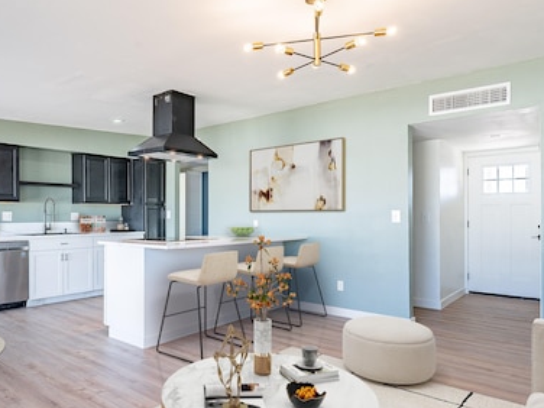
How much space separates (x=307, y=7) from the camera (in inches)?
110

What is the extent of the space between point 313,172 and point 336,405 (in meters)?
3.87

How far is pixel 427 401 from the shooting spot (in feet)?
9.31

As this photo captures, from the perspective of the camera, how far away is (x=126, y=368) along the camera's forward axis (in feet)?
10.4

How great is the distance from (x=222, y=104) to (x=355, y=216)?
210 cm

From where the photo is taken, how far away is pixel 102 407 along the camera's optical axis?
250cm

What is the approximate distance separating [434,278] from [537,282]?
1.74m

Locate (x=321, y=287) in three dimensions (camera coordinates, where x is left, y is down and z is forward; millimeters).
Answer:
(-585, 1040, 5335)

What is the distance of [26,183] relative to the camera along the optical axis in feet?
18.6

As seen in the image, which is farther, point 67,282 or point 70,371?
point 67,282

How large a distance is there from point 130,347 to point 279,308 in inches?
86.0

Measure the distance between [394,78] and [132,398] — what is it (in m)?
3.81

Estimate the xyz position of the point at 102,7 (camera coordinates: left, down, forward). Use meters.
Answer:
(1.11, -1.28, 2.61)

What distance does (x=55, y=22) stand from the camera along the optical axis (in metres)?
2.75

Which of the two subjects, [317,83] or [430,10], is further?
[317,83]

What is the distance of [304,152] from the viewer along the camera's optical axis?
18.0 ft

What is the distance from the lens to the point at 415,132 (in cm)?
521

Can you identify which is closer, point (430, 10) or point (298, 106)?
point (430, 10)

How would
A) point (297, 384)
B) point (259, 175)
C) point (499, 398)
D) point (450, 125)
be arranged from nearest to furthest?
point (297, 384) < point (499, 398) < point (450, 125) < point (259, 175)

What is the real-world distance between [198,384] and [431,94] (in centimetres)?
388

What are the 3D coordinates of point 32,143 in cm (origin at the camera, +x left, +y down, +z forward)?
(349, -88, 565)

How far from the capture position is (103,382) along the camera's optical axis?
2.88 m

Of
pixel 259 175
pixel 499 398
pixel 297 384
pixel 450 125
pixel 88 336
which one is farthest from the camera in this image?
pixel 259 175
